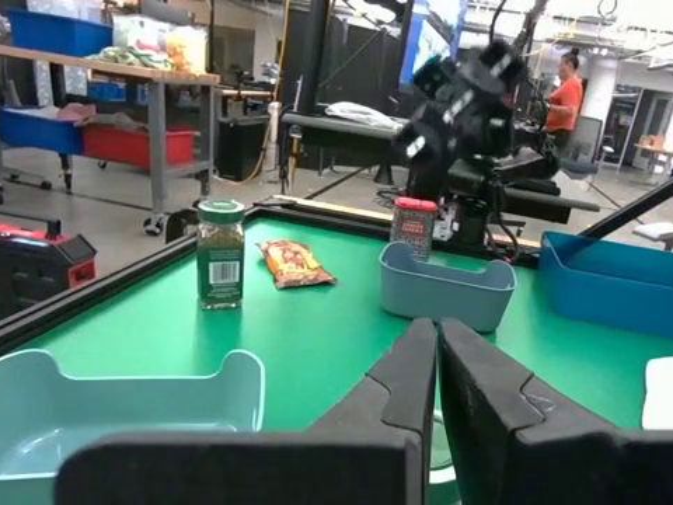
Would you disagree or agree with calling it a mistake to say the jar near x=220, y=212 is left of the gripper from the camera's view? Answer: disagree
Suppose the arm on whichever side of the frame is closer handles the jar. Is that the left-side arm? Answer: yes
